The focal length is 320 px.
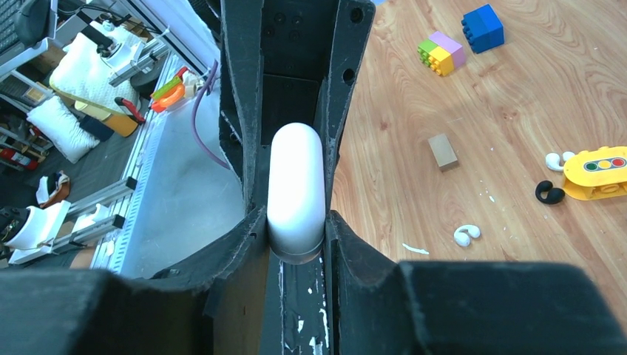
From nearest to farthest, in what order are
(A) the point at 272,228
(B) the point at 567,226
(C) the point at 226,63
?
(A) the point at 272,228, (C) the point at 226,63, (B) the point at 567,226

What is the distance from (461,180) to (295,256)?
0.339 meters

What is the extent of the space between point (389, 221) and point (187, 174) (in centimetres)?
48.9

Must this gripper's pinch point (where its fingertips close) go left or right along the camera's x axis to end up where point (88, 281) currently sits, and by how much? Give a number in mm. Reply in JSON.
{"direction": "left", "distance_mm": 17}

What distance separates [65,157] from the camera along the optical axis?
3.861 meters

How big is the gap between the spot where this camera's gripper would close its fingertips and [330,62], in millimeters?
83

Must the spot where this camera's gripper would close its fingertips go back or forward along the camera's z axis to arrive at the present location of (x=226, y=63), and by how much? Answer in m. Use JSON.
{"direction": "forward", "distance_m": 0.031}

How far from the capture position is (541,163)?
0.362 m

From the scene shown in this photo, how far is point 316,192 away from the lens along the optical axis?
12.6 cm

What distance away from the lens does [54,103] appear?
10.981ft

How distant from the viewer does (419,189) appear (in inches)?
16.55

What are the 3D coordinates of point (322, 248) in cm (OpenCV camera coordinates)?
(0.5, 3.1, 13.4)

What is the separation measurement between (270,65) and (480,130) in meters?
0.341

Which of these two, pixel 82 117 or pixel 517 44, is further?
pixel 82 117

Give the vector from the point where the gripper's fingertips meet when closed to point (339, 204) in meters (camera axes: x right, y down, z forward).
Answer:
(0.049, 0.024, 0.322)

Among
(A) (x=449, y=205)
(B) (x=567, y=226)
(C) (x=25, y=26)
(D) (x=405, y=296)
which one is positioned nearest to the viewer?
(D) (x=405, y=296)

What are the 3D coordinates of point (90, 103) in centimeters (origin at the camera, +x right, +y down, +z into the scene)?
(-110.6, -36.6, 158.2)

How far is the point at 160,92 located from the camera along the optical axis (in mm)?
955

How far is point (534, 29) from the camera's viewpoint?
1.503 feet

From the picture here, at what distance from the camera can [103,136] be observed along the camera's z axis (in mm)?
3688

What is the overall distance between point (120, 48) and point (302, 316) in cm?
138.0

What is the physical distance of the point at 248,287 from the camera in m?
0.089

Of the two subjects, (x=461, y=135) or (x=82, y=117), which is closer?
(x=461, y=135)

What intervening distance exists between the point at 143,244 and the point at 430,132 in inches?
23.65

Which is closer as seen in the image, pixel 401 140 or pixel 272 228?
pixel 272 228

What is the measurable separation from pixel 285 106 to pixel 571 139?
1.153 feet

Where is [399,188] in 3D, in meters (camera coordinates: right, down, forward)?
(0.123, 0.018, 0.436)
